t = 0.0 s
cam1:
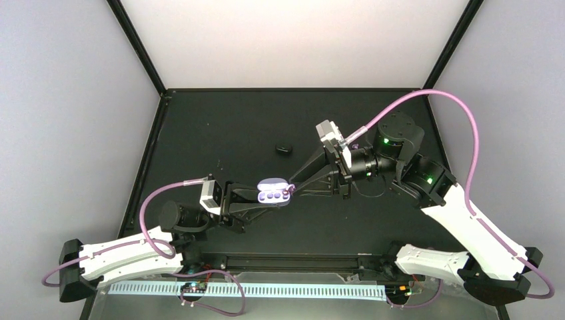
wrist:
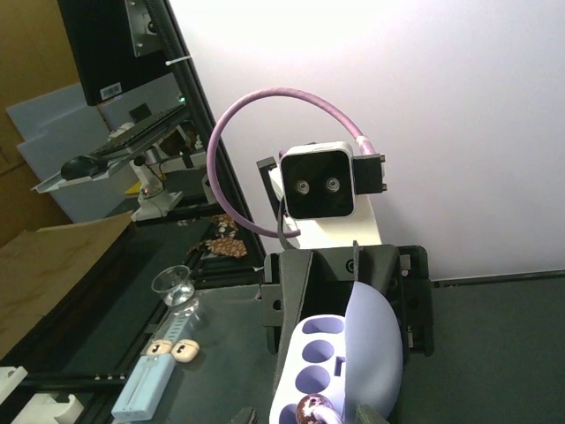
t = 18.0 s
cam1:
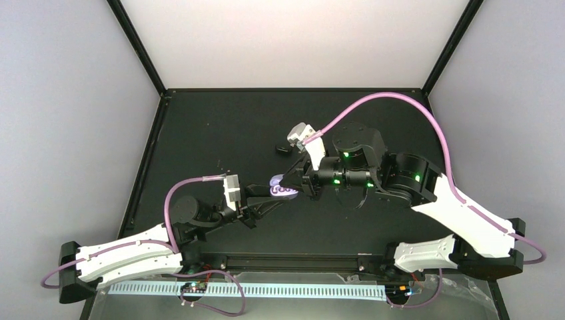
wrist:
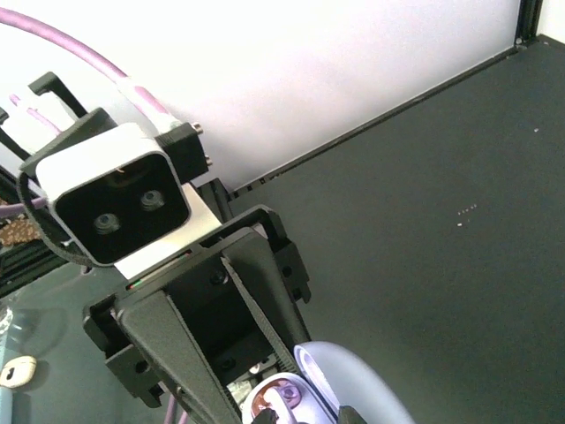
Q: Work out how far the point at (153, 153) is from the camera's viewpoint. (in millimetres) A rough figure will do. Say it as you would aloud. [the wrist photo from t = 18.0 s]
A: One hundred thirty-five millimetres
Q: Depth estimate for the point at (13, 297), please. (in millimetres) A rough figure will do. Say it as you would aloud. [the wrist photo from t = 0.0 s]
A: Two thousand three hundred twenty-one millimetres
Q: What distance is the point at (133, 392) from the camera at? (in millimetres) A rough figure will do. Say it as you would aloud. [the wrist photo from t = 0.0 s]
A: Six hundred ninety-two millimetres
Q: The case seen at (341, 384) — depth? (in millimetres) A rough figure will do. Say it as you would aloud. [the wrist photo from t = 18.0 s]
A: One hundred seventeen millimetres
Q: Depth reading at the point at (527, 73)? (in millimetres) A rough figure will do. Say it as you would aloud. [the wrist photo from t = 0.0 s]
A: Five hundred seventy-two millimetres
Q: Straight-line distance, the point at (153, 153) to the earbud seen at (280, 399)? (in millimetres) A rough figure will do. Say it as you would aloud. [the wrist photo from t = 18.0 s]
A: Ninety-five millimetres
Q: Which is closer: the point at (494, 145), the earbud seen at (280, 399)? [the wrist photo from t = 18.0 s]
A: The earbud seen at (280, 399)
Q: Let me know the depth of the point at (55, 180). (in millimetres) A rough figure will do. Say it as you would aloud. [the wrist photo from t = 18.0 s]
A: One hundred twenty-nine millimetres
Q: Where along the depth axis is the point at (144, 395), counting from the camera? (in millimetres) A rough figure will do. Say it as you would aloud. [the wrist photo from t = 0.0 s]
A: Six hundred seventy-six millimetres
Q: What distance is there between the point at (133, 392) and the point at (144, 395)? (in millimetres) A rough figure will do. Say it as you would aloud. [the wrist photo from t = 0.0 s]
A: Twenty-nine millimetres
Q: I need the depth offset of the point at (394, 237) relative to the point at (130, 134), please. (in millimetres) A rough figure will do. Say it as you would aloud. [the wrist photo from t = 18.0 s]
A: Four hundred thirty-five millimetres
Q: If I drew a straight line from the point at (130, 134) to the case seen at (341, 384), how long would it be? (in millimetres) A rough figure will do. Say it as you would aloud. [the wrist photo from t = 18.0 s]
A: One hundred thirteen millimetres
